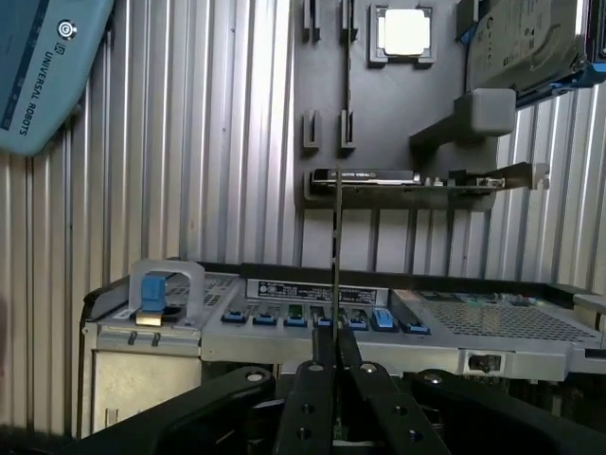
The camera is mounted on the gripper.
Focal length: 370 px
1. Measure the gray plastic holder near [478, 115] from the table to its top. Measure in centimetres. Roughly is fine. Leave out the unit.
14
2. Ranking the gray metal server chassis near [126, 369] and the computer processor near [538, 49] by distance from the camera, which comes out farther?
computer processor
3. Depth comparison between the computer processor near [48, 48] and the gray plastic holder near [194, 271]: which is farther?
computer processor
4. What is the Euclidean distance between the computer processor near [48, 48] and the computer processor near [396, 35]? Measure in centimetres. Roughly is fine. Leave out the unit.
32
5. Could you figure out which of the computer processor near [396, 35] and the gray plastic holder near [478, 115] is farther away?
computer processor
